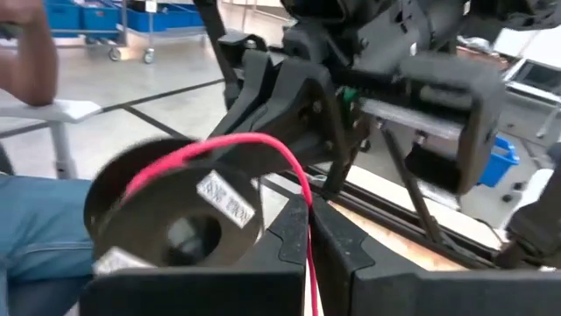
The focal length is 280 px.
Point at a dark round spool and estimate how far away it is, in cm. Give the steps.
Location: (166, 206)
Edge pixels: (107, 215), (262, 212)
Span in pixels = sqrt((262 - 107)^2 + (215 - 212)^2) = 155 px
Actual span: about 6.2 cm
Distance = focal length * actual span / span in pixels = 280 * 6.2 / 155 = 11.2 cm
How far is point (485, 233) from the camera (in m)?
0.625
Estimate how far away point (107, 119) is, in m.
2.058
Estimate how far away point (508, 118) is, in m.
3.825
